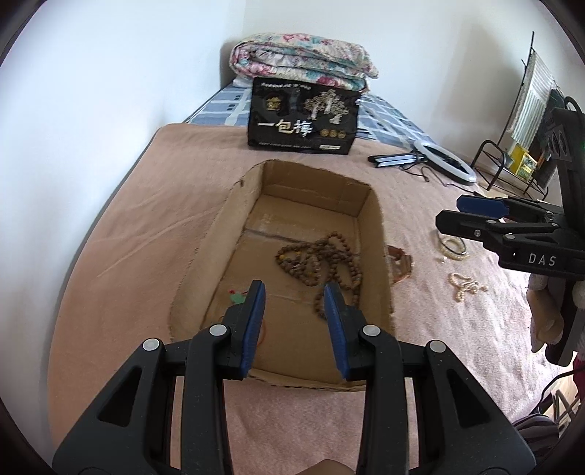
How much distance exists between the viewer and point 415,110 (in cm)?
143.8

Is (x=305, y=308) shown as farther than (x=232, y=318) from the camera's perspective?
Yes

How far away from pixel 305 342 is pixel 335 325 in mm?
132

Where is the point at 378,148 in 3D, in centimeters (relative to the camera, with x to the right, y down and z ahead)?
(22.9, -22.1, 54.4)

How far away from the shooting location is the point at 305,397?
0.538ft

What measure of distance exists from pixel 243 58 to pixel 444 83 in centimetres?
155.6

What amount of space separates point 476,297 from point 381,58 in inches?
63.98

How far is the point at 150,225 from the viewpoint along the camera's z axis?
10.45 inches

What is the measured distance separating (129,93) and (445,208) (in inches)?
27.37

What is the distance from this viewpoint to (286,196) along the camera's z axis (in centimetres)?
33.3

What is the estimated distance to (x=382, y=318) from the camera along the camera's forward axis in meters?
0.175

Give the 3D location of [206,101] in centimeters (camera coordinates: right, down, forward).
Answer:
(-35.1, -52.2, 75.2)

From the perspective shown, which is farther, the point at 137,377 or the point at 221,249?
the point at 221,249

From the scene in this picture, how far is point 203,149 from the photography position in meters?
0.419

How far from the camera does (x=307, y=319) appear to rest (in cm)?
21.5

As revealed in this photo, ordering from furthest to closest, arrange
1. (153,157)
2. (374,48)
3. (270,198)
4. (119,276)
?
(374,48) > (153,157) > (270,198) > (119,276)

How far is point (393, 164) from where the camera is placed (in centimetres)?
48.4
